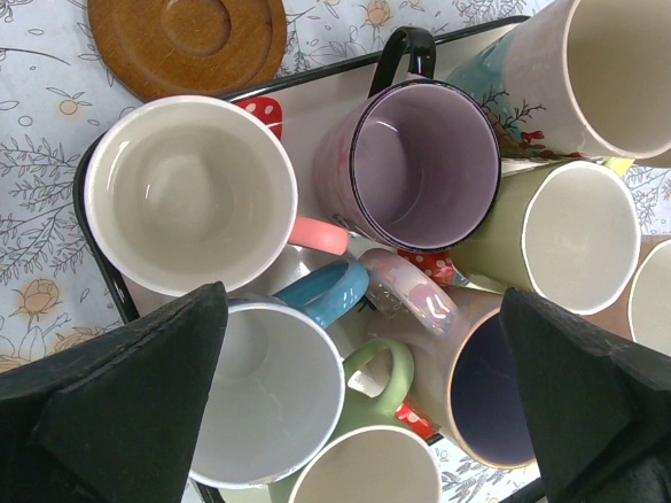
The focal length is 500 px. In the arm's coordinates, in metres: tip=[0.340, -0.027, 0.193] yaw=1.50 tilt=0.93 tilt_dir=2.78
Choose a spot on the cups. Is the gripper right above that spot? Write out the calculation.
Cups: at (188, 190)
Spot straight below the gripper: (268, 269)
Error right in the image ~ -0.048 m
Error up in the image ~ 0.048 m
Image right, in the arm's axes = (cos(yaw), sin(yaw)) = (cos(1.50), sin(1.50)) = (0.071, 0.997)
Image up, in the arm's axes = (-sin(yaw), cos(yaw)) = (-0.997, 0.071)
Move = error right * image right + error up * image up = -0.048 * (0.071, 0.997) + 0.048 * (-0.997, 0.071) = (-0.051, -0.044) m
New position = tip + move = (0.340, -0.027) + (-0.051, -0.044) = (0.289, -0.071) m
Distance to move = sqrt((-0.051)**2 + (-0.044)**2) = 0.067 m
Lined up (within 0.02 m)? 0.067 >= 0.02, so no
